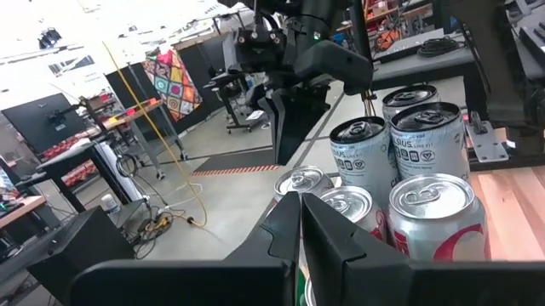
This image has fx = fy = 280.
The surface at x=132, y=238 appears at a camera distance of 2.6 meters.
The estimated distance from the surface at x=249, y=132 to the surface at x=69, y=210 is 2.5 meters.
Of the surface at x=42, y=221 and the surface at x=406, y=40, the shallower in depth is the surface at x=406, y=40.
